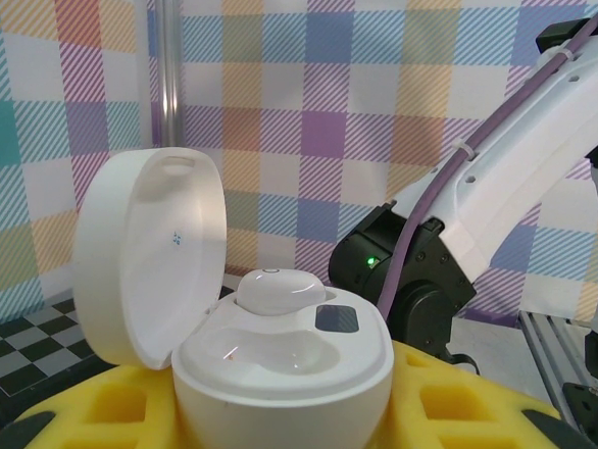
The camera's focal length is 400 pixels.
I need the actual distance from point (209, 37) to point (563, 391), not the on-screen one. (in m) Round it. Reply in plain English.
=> The real-world distance between point (209, 37) and point (563, 391) is approximately 0.84 meters.
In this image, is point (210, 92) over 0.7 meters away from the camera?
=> yes
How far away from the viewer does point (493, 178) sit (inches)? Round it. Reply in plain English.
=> The estimated depth of point (493, 178) from the camera is 10 inches.
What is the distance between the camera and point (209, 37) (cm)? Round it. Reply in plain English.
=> Point (209, 37) lies at roughly 80 centimeters from the camera.
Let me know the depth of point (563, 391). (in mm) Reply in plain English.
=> Seen from the camera, point (563, 391) lies at a depth of 542 millimeters.
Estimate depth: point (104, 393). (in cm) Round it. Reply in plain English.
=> From where the picture was taken, point (104, 393) is about 7 centimeters away.
